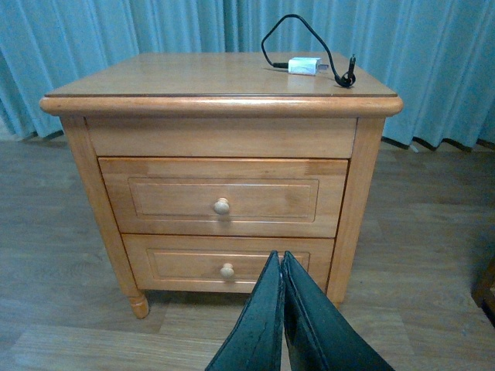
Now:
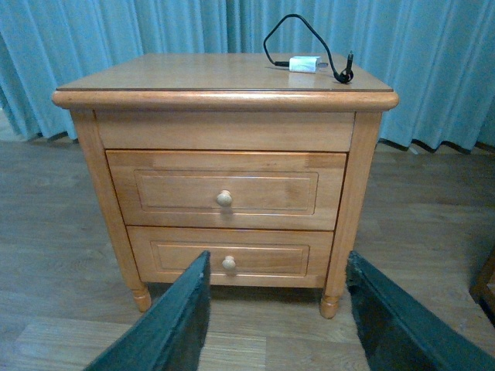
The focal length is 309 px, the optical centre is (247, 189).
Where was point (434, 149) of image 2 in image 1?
[435, 147]
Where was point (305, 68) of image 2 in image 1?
[304, 70]
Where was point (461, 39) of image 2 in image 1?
[463, 35]
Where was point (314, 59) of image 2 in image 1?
[314, 60]
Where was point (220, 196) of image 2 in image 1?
[218, 204]
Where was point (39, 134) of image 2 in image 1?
[34, 134]
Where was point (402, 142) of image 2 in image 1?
[403, 140]
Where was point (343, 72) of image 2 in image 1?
[345, 75]
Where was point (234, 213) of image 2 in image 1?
[232, 221]
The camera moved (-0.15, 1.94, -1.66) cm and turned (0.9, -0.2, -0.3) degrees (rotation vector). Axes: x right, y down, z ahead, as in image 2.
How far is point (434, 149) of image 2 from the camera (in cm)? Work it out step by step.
Same point in image 1: (435, 147)
Lens distortion: small
Corrected for the turn = (435, 147) rotated by (-0.9, 0.2, 0.3) degrees = (436, 153)
Shift in y = 153 − 149 = 4 px, too small to triangulate
Depth by eye ≈ 137.0 cm
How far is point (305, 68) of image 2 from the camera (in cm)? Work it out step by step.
Same point in image 1: (304, 70)
Lens distortion: small
Corrected for the turn = (304, 70) rotated by (-0.9, 0.2, 0.3) degrees = (305, 76)
Shift in y = 76 − 68 = 8 px, too small to triangulate
Depth by eye ≈ 51.6 cm
